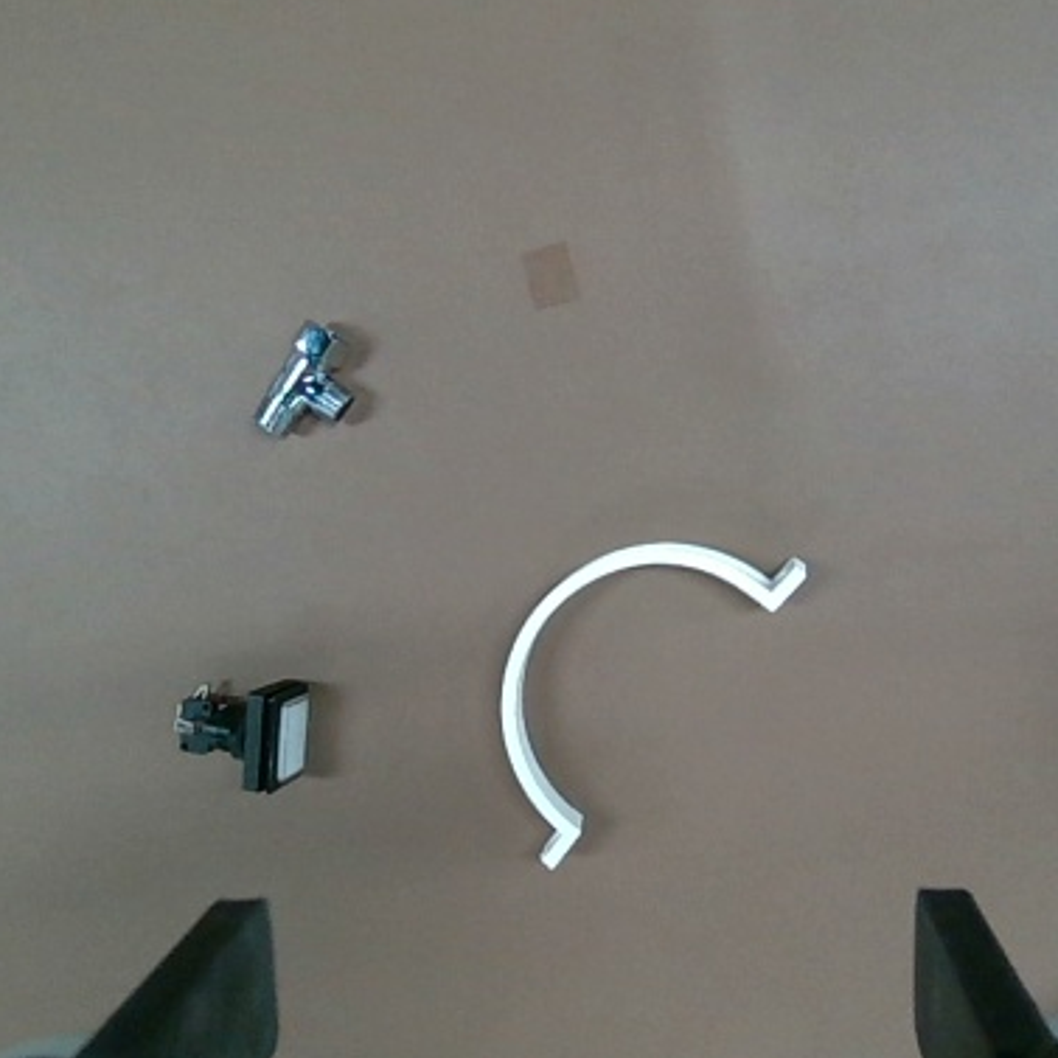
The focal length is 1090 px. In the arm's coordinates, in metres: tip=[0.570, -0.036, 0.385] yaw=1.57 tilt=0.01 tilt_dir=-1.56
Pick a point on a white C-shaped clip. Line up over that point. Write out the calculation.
White C-shaped clip: at (775, 590)
Where the gripper would land: (657, 563)
Error right in the image ≈ 0.058 m
Error up in the image ≈ -0.013 m
Image right, in the arm's axes = (cos(yaw), sin(yaw)) = (cos(1.57), sin(1.57)) = (0.001, 1.000)
Image up, in the arm's axes = (-sin(yaw), cos(yaw)) = (-1.000, 0.001)
Move = error right × image right + error up × image up = 0.058 × (0.001, 1.000) + (-0.013) × (-1.000, 0.001) = (0.013, 0.058) m
Target = tip + move = (0.570, -0.036) + (0.013, 0.058) = (0.583, 0.022) m
Distance to move = √(0.013² + 0.058²) = 0.059 m
Already lined up (within 0.02 m)? 0.059 ≥ 0.02, so no
